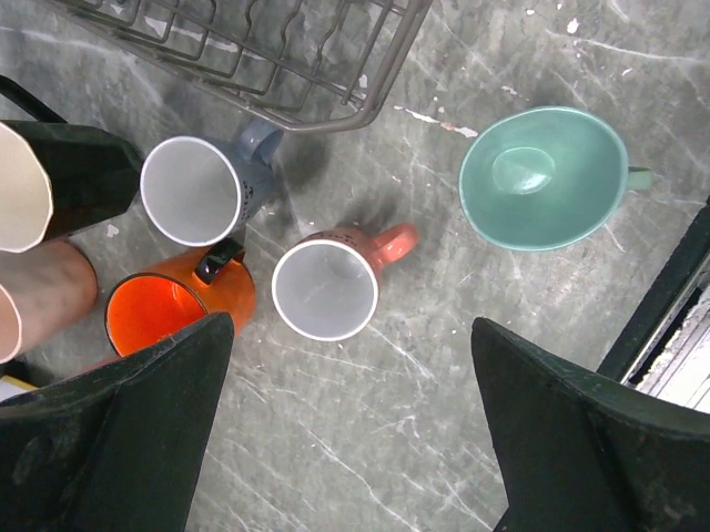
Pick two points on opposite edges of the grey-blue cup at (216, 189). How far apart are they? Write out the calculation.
Physical size: about 6.2 cm
Opposite edges: (206, 137), (226, 235)
Apparent size = sqrt((226 - 206)^2 + (235 - 137)^2) = 100 px
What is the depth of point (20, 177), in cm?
29.0
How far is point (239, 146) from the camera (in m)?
0.277
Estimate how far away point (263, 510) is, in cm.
46.3
